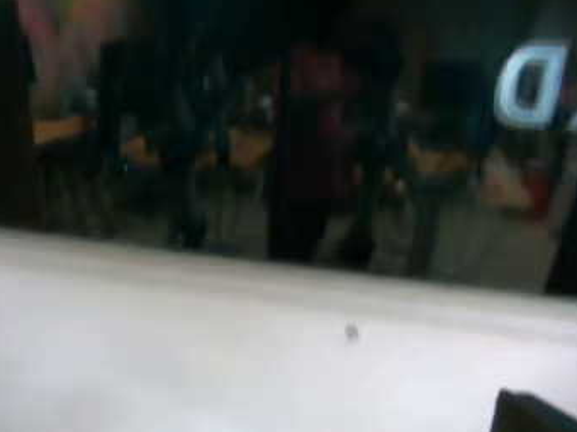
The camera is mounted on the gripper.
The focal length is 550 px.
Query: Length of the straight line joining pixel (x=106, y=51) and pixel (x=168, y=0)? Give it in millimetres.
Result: ~114 mm.
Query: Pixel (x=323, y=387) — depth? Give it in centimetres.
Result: ~77.4 cm.
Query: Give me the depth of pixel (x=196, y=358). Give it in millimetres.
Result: ~789 mm.
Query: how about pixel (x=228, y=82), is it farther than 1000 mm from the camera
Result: No.
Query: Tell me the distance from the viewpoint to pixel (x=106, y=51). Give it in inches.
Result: ~29.0 in.
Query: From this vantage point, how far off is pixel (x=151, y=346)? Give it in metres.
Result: ~0.794 m.
